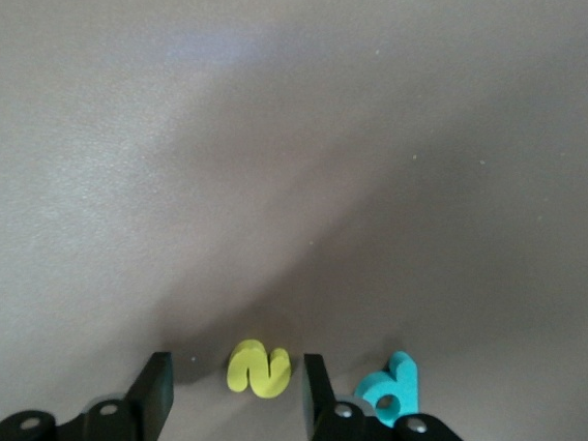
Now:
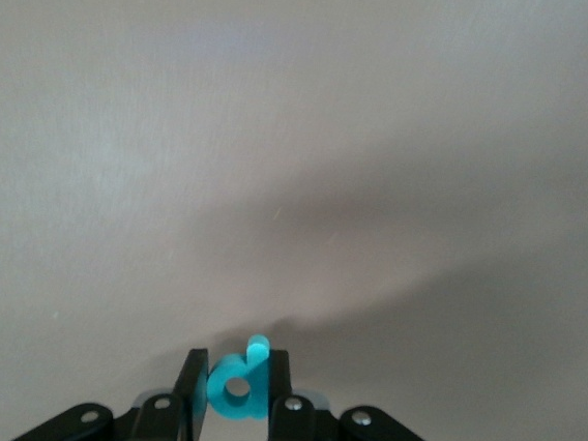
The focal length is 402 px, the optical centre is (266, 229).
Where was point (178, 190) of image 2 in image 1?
[297, 173]
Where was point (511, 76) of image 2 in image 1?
out of view
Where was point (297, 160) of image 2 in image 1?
[419, 94]
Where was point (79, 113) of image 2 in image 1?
[157, 124]
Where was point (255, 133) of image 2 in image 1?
[363, 78]
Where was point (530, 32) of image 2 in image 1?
out of view
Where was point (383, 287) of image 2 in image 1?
[548, 201]
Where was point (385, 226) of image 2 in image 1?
[533, 133]
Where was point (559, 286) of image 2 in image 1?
out of view
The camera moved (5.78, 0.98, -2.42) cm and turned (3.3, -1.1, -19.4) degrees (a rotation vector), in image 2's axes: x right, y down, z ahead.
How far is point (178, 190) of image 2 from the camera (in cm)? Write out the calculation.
Match in image 1: (297, 173)
Lens distortion: small
With the camera's turn undone = (297, 173) rotated by (-3.3, 1.1, 19.4) degrees = (317, 211)
Disparity in x = 317 - 178 = 139 px
Pixels from centre = 317 - 266 = 51 px
Depth = (focal length * move right - pixels from centre * move ahead) / disparity = (402 * 5.78 - 51 * (-2.42)) / 139 = (2323.56 - (-123.42)) / 139 = 2446.98 / 139 = 17.6 cm
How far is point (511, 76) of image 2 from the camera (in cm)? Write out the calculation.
Match in image 1: out of view, so can't triangulate
Estimated depth ~ 16.5 cm
